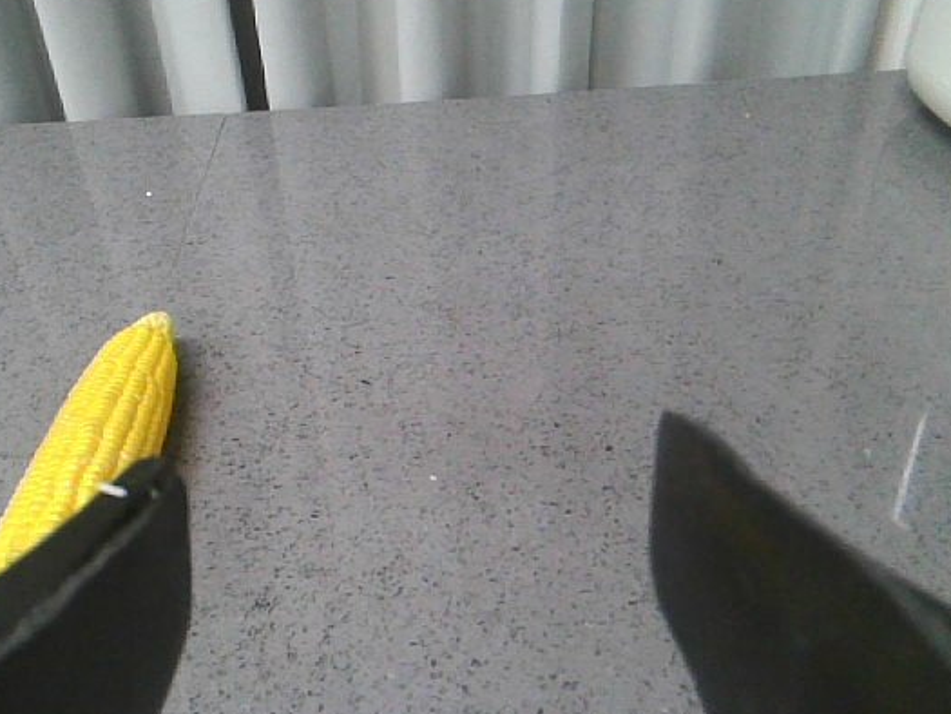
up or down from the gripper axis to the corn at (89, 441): down
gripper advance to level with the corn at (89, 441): 8.6in
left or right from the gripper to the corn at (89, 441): left
